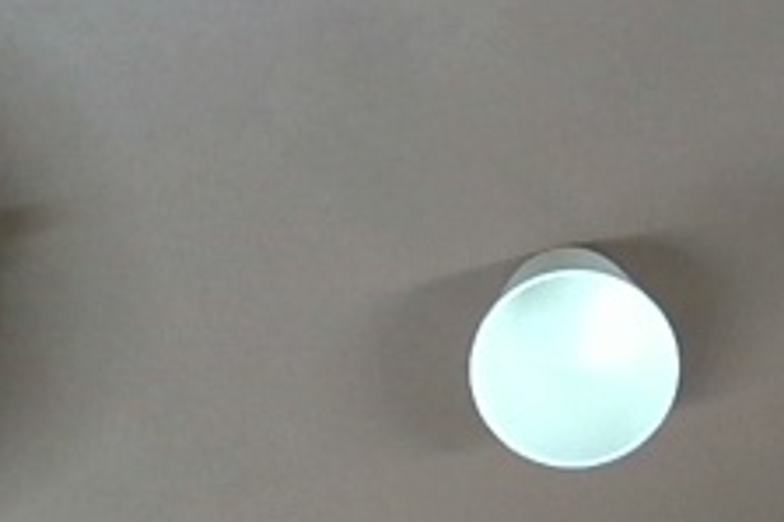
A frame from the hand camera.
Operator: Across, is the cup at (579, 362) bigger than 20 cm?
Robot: nope
